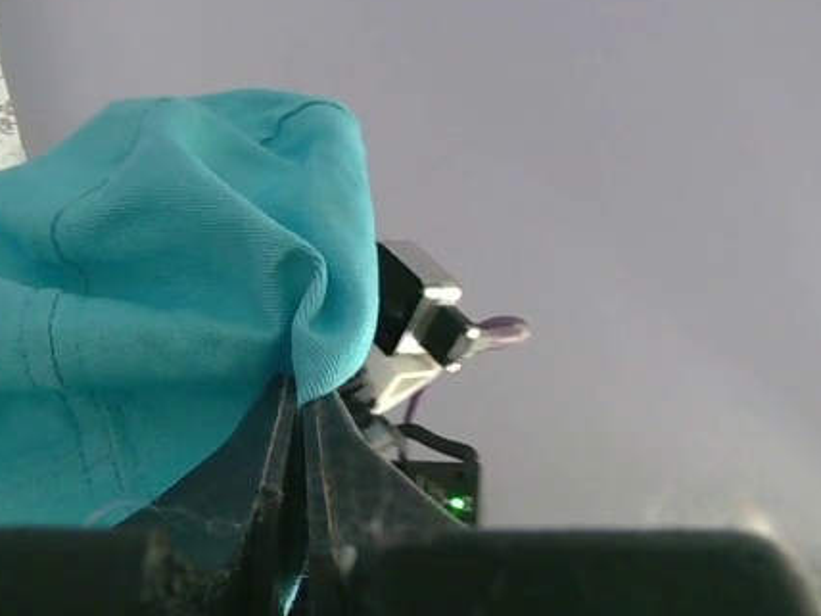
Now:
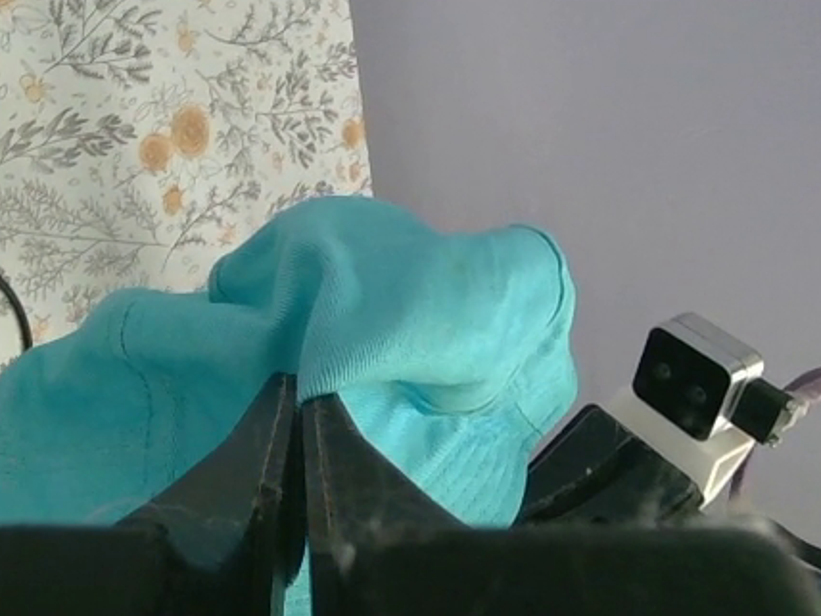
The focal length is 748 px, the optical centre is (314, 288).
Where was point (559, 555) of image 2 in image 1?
on the gripper
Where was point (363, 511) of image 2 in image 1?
on the gripper
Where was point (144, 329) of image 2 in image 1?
moved
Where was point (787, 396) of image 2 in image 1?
moved
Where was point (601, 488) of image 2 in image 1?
hidden
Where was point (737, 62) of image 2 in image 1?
[341, 104]
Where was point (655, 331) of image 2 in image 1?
moved
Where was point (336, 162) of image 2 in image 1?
hidden
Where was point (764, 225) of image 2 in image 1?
[386, 238]
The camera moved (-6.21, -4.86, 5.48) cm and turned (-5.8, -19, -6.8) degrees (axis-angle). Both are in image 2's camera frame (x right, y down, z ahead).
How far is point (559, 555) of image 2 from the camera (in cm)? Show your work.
Same point in image 1: it moves with the camera, so can't triangulate
Estimated depth ≈ 3.3 cm
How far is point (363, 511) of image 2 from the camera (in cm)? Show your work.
Same point in image 1: it moves with the camera, so can't triangulate
Estimated depth ≈ 7.9 cm
